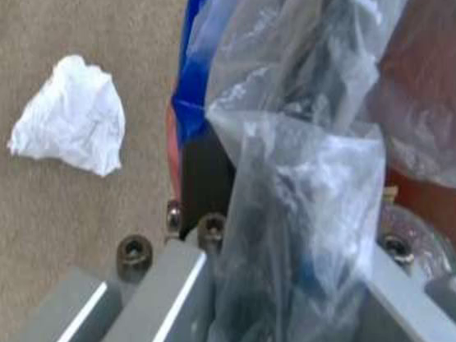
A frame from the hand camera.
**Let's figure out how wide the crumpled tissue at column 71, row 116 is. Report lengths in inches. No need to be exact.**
Just about 4 inches.

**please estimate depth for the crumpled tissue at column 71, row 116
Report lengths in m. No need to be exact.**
Looks like 0.40 meters.

